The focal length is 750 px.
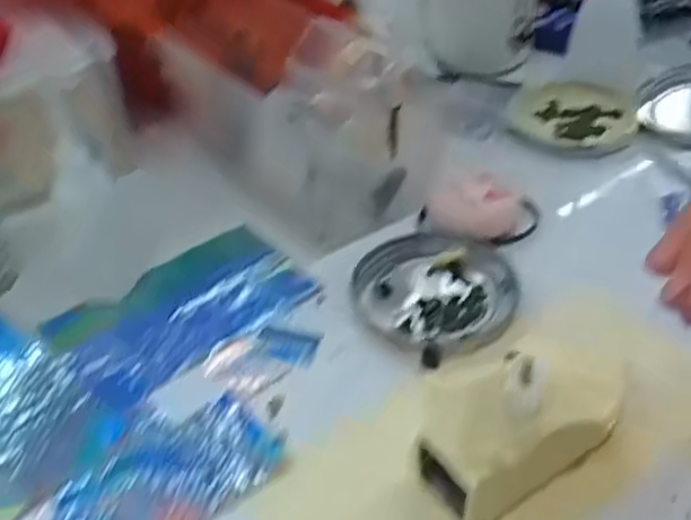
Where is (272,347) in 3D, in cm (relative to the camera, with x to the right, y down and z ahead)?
(-3.4, 4.1, 35.0)

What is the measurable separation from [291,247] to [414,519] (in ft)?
0.553

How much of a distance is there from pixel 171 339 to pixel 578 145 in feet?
0.885

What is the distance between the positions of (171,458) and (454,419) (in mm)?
117

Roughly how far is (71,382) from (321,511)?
0.130m

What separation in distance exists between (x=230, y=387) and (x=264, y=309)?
49 millimetres

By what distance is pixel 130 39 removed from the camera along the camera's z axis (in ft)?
1.506

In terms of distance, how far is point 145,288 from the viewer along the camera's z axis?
389mm

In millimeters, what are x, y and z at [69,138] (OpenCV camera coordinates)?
(-158, -69, 429)

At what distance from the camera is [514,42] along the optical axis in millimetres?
526

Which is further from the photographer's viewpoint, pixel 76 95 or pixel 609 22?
pixel 609 22

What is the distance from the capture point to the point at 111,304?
380 millimetres

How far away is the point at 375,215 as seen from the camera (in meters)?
0.400

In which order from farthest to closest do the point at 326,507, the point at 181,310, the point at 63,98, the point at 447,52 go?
the point at 447,52 → the point at 63,98 → the point at 181,310 → the point at 326,507

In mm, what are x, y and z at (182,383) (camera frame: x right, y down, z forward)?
(-73, 55, 335)

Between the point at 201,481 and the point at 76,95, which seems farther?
the point at 76,95

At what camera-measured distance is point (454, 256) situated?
38.6cm

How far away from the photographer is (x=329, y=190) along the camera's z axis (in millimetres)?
391

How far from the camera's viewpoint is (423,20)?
560 millimetres

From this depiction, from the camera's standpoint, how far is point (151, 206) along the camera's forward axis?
43.4cm

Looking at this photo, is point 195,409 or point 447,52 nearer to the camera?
point 195,409

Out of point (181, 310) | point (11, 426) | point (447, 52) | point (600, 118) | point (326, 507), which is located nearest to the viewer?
point (326, 507)

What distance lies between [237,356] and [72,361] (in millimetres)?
76
